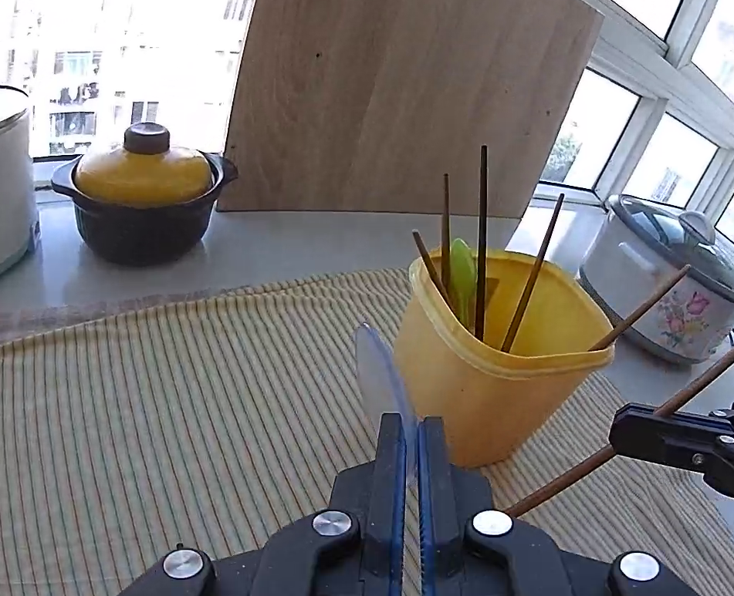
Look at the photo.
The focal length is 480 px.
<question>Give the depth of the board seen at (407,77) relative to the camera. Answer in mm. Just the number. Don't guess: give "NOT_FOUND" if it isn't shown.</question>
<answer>567</answer>
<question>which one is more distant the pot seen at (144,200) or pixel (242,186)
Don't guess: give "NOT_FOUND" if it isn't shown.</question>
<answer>pixel (242,186)</answer>
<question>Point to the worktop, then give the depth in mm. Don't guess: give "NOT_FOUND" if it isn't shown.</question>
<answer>(283,262), 521 mm</answer>
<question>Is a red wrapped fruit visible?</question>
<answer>no</answer>
